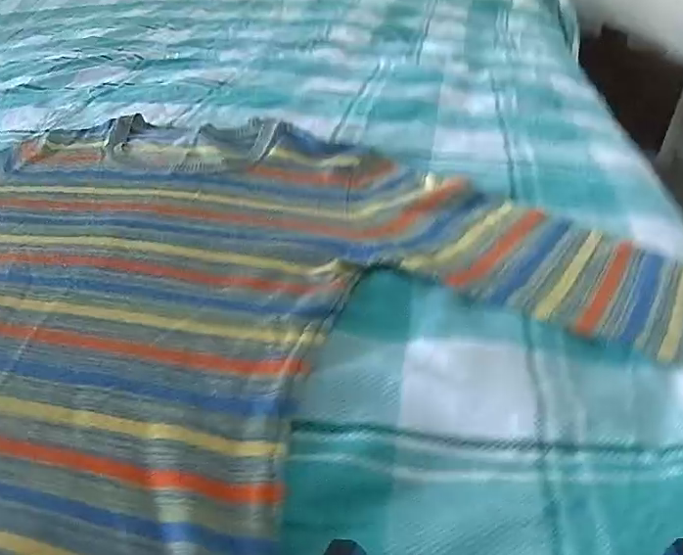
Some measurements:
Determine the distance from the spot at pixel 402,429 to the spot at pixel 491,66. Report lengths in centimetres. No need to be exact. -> 77
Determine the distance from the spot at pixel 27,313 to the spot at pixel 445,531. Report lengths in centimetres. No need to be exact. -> 29
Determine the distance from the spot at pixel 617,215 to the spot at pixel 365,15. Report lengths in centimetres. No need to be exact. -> 89
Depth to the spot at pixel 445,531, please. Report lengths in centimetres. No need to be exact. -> 24
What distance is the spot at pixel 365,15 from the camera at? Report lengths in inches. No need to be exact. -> 46
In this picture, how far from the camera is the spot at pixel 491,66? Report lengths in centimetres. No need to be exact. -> 91
